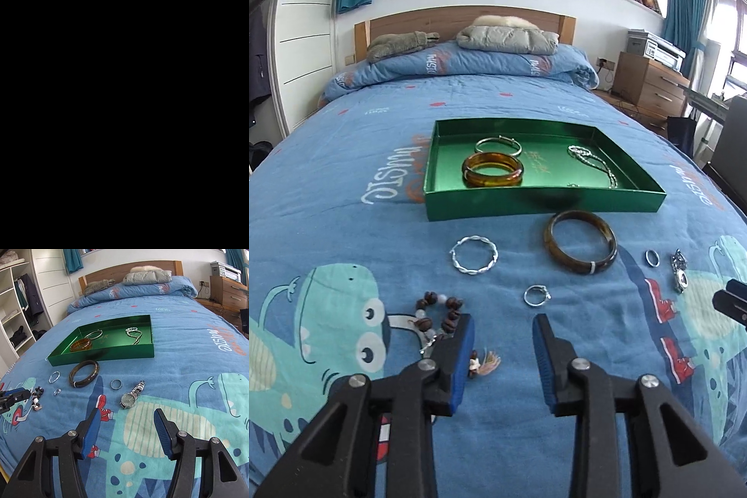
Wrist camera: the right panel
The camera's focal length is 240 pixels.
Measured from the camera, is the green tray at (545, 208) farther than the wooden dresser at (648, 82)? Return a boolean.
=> false
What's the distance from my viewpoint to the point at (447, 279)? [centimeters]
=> 19 centimetres
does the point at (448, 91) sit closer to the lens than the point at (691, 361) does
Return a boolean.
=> false
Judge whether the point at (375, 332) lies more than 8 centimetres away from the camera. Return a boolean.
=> true
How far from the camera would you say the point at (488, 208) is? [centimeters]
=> 23 centimetres
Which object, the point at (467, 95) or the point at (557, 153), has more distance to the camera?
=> the point at (467, 95)
